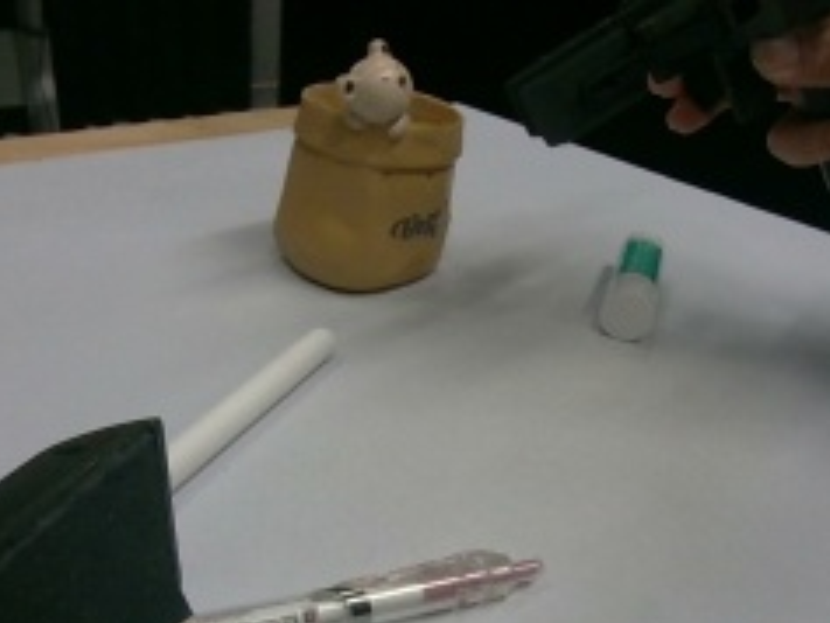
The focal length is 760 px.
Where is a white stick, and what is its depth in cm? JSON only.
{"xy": [271, 383], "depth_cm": 26.8}
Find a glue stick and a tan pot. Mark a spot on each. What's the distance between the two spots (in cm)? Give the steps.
Glue stick: at (632, 295), depth ≈ 35.6 cm
Tan pot: at (365, 194), depth ≈ 33.0 cm
Difference across the image ≈ 12.7 cm
Depth difference = 35.6 - 33.0 = 2.6 cm
Total distance = √(difference across the image² + depth difference²) = √(12.7² + 2.6²) = 13.0 cm
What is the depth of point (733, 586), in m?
0.24
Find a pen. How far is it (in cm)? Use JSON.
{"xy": [467, 579], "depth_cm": 21.3}
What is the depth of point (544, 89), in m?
0.27
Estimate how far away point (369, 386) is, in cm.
29.5
